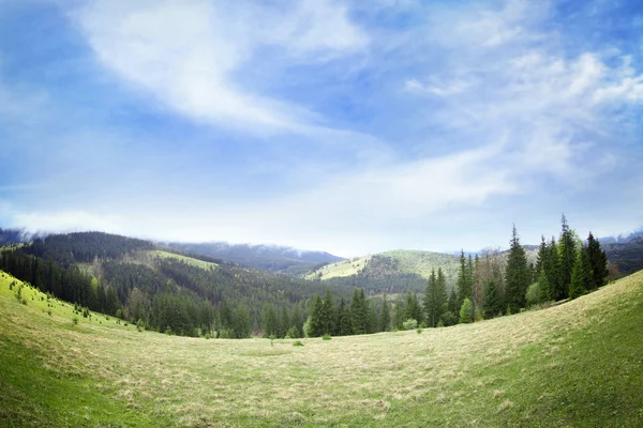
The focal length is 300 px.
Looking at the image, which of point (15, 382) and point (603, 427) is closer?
point (603, 427)

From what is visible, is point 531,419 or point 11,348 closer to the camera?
point 531,419

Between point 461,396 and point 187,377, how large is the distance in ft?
67.5

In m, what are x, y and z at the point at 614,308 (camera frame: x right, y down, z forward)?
(19.87, 6.43, 20.25)

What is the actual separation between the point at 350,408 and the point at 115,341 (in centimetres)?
3089

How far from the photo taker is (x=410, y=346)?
36.1m

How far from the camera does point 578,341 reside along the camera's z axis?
730 inches

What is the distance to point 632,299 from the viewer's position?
19984 mm

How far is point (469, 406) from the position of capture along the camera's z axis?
54.0 feet

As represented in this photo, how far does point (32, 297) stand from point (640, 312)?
95495 millimetres

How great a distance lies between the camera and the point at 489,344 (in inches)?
1085

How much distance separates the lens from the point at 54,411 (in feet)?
43.8

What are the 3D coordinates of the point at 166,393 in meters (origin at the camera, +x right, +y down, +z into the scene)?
(-10.36, 12.01, 19.98)

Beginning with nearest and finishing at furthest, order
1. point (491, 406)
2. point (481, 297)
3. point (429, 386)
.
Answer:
point (491, 406) < point (429, 386) < point (481, 297)

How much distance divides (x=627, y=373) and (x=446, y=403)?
8643 mm

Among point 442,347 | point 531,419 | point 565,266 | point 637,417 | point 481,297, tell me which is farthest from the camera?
point 481,297

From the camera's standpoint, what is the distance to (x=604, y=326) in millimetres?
18344

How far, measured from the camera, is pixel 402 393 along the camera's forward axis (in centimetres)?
2073

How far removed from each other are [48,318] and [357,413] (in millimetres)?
38105

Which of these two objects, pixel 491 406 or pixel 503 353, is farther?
pixel 503 353

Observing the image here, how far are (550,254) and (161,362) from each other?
76.5 m

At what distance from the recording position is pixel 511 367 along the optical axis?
64.4 feet

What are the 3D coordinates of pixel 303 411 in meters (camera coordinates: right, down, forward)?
(-1.10, 12.34, 18.64)
